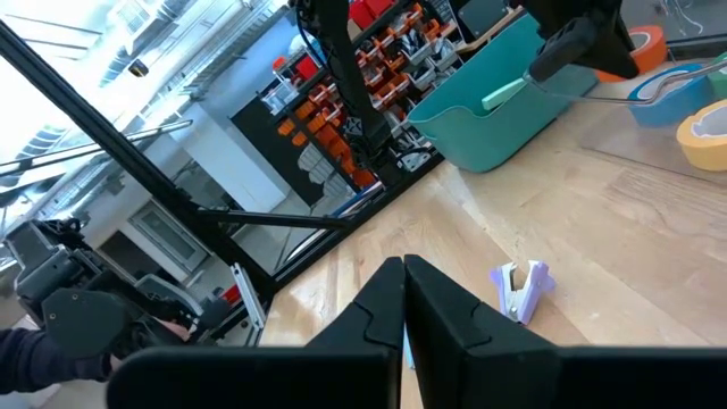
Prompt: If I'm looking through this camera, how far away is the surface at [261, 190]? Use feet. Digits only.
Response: 17

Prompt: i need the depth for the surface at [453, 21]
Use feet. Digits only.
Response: 7

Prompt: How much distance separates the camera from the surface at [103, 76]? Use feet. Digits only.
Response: 12

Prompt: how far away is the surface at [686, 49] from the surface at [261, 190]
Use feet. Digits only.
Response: 17

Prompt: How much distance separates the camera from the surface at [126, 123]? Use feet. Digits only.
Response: 14

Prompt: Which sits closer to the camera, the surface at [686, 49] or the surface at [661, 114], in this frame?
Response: surface at [661, 114]

